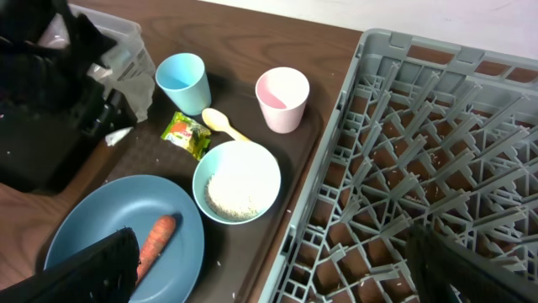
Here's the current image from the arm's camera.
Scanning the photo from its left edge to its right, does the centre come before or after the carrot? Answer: after
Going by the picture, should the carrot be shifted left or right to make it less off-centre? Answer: right
